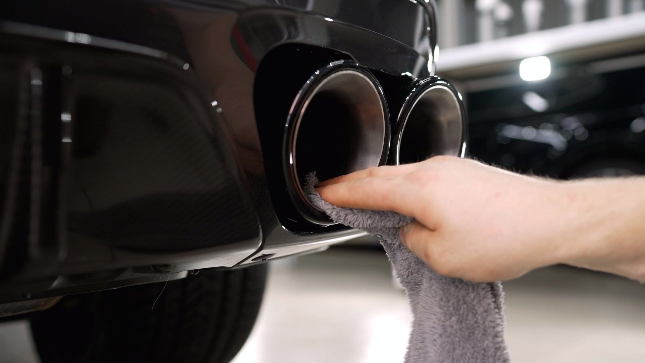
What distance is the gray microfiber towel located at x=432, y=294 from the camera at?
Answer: I'd estimate 460 mm.
